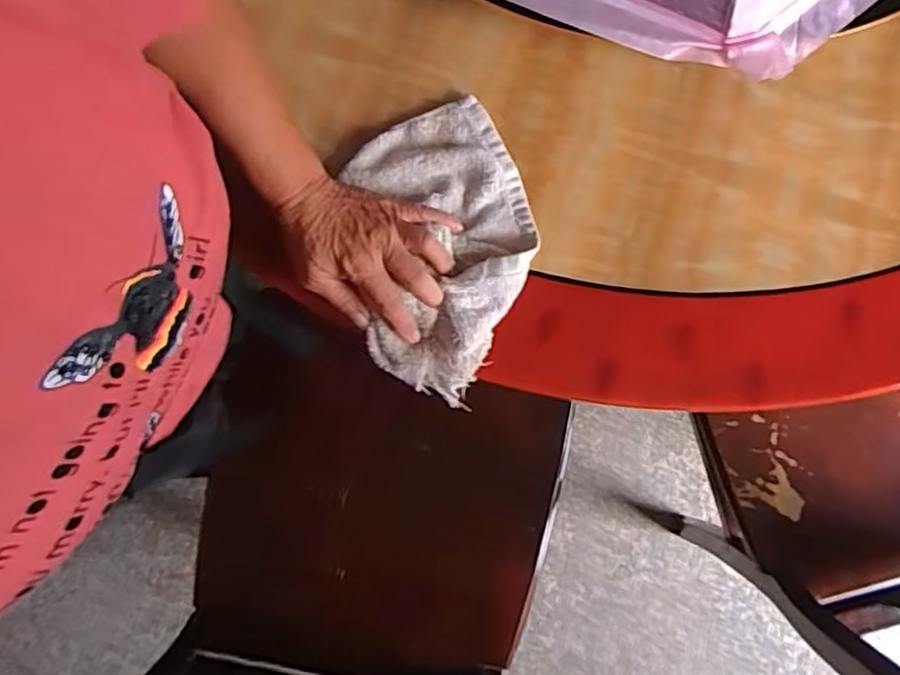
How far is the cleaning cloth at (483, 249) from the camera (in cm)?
52.1
